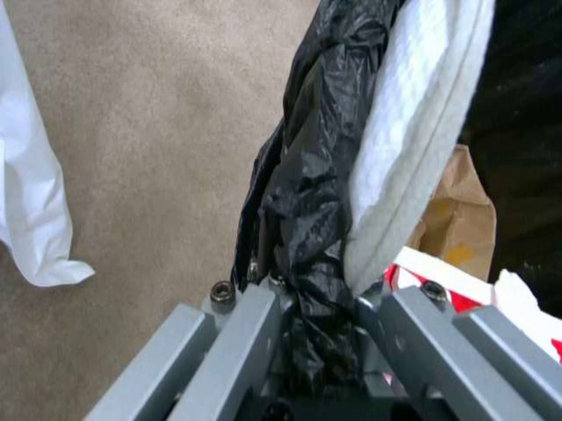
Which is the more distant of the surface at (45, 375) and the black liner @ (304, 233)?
the surface at (45, 375)
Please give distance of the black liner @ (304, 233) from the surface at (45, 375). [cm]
50.9 cm
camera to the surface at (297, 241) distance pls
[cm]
9.7 cm
